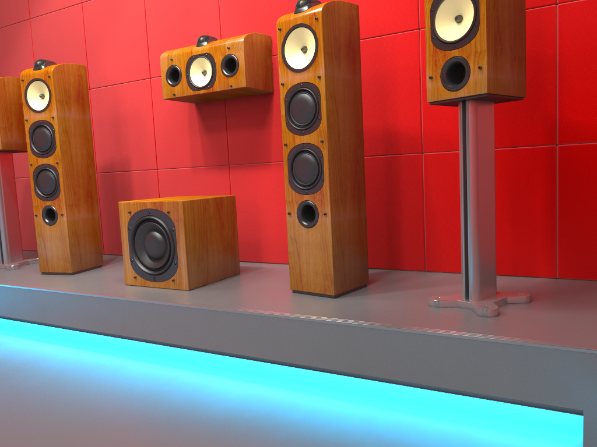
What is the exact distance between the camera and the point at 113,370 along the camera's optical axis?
192 cm

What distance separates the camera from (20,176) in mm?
3516

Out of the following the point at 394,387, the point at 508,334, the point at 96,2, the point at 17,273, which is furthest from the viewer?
the point at 96,2

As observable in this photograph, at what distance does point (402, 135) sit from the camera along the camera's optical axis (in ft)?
7.14

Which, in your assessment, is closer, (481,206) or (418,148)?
(481,206)

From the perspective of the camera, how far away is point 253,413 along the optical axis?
1.52 m

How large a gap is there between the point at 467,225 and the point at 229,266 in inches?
43.0

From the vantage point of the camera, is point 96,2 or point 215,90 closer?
point 215,90

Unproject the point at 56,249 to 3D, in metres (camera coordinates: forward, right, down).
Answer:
(2.54, -1.19, 0.13)

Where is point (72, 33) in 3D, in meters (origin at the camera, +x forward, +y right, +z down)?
(3.11, -1.36, -1.14)

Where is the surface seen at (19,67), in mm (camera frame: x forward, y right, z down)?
(3391, -1830, -1027)

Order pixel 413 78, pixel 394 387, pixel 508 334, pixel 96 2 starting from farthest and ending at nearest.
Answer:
1. pixel 96 2
2. pixel 413 78
3. pixel 394 387
4. pixel 508 334

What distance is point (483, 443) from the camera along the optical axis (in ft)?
4.24

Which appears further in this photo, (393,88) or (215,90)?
(215,90)

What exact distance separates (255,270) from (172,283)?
1.49 ft

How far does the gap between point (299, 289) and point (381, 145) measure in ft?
2.47

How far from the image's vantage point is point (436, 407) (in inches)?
58.9

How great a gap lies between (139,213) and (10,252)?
3.96 feet

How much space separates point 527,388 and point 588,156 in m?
0.98

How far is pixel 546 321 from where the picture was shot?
144 cm

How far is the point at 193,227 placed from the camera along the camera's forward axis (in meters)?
2.07

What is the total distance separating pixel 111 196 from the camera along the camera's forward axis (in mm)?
3095

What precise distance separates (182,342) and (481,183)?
115cm
